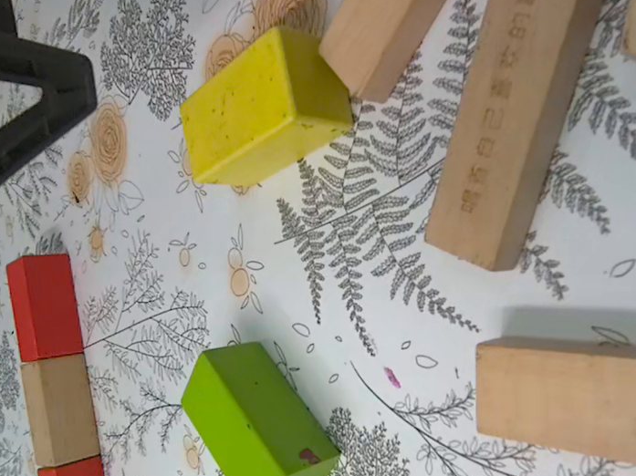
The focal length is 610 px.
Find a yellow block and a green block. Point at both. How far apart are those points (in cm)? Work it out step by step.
Yellow block: at (269, 110), depth ≈ 20.3 cm
Green block: at (269, 445), depth ≈ 22.6 cm
Gap in the image plane ≈ 10.8 cm
Depth gap = 22.6 − 20.3 = 2.3 cm
Total distance = √(gap in the image plane² + depth gap²) = √(10.8² + 2.3²) = 11.0 cm
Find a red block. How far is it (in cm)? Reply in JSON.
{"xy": [44, 301], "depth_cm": 37.2}
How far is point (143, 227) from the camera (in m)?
0.32
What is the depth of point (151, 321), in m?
0.33
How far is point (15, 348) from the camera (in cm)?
46.9
